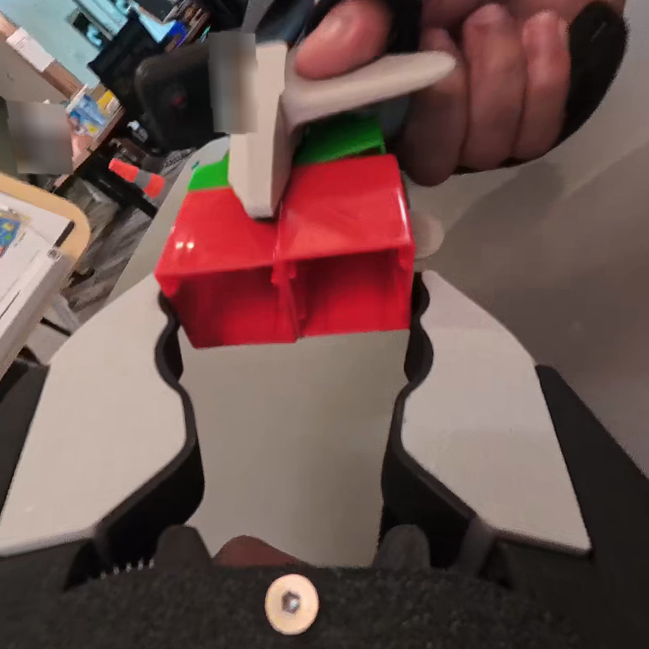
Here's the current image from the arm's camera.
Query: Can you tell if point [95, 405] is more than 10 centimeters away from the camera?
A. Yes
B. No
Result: B
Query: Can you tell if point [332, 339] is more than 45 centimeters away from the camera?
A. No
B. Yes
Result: A
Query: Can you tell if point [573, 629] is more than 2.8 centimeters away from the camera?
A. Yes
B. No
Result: A
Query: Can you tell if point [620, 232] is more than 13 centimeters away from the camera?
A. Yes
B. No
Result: A
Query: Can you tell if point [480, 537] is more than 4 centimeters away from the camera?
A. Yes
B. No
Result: A
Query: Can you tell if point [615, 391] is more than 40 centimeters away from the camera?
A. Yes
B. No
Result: B
